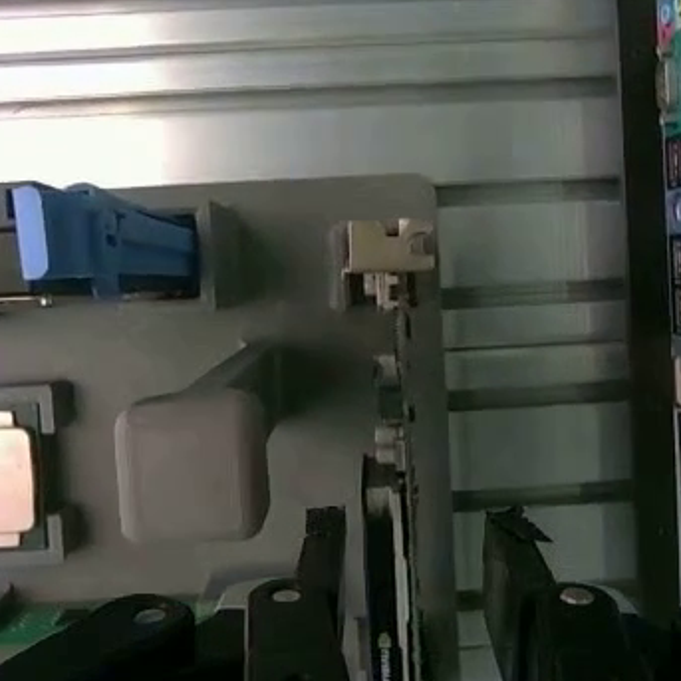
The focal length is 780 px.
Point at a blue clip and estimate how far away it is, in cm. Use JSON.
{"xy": [78, 233], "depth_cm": 14.5}
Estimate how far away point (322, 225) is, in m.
0.30
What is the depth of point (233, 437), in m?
0.16
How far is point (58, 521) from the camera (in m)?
0.28
